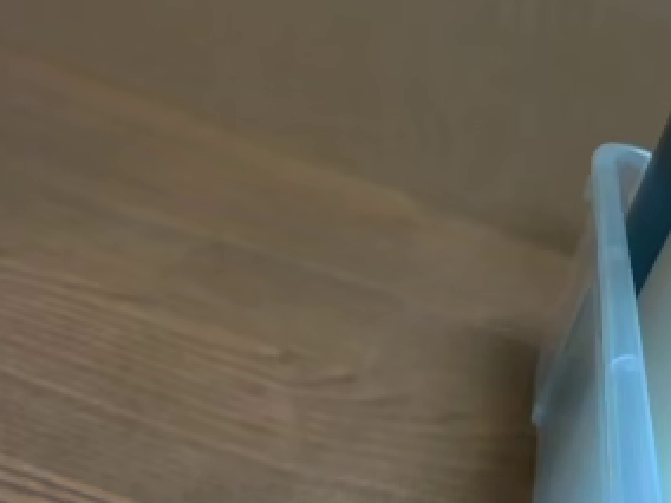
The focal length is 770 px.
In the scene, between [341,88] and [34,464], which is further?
[341,88]

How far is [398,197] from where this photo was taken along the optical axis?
613 millimetres

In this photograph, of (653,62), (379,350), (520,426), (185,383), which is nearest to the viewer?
(185,383)

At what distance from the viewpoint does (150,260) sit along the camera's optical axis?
0.451m

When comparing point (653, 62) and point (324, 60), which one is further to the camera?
point (324, 60)

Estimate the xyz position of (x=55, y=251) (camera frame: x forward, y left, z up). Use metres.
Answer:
(0.436, 0.143, -0.001)

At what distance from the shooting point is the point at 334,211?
564 millimetres

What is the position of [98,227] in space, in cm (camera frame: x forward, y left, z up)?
(46.8, 13.1, 1.2)

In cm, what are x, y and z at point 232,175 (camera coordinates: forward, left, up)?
(57.1, 6.9, 5.3)

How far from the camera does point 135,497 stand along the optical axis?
30.5 centimetres

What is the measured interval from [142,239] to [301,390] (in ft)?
0.476

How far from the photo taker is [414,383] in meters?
0.406

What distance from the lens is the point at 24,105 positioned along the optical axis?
0.583m

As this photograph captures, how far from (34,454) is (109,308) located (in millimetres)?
102

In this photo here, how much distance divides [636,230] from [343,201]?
26.3cm

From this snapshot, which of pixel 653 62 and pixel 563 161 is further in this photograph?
pixel 563 161

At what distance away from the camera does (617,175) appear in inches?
15.20

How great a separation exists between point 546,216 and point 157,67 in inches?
12.87

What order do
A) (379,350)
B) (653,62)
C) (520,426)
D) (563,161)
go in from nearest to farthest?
(520,426) < (379,350) < (653,62) < (563,161)

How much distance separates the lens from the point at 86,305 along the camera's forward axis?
0.401 meters

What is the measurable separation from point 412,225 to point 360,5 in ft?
0.538

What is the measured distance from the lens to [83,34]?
64.8 centimetres

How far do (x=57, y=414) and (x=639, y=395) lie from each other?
23.7 centimetres
